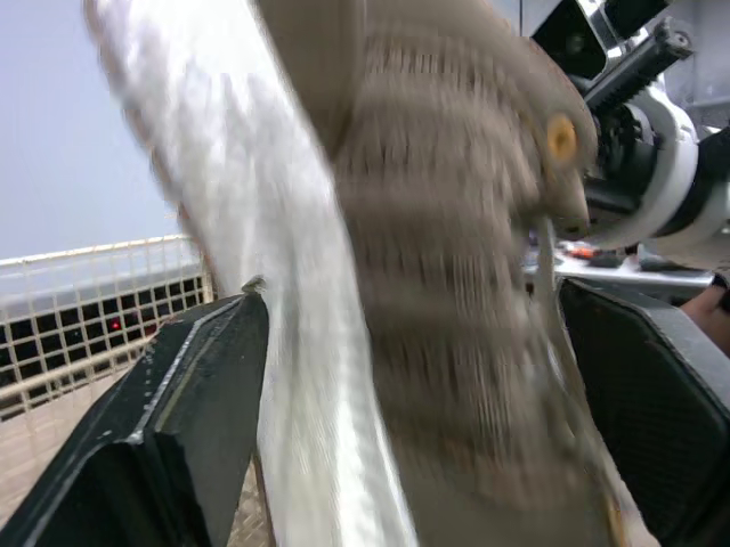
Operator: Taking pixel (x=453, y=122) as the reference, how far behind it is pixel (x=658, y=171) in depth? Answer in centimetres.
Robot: 10.9 centimeters
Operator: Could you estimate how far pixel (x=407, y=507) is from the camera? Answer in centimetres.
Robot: 10.1 centimeters
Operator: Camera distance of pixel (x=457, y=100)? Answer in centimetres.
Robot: 10.1 centimeters
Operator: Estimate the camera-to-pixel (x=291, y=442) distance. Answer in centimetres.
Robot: 9.9 centimeters
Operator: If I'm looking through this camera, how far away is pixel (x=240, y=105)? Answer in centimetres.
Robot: 10.2 centimeters
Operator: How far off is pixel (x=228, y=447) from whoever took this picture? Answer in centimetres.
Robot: 7.5 centimeters
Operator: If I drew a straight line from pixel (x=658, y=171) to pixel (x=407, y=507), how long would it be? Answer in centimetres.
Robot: 19.4 centimeters
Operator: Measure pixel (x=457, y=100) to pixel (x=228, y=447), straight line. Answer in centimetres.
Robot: 8.5 centimeters
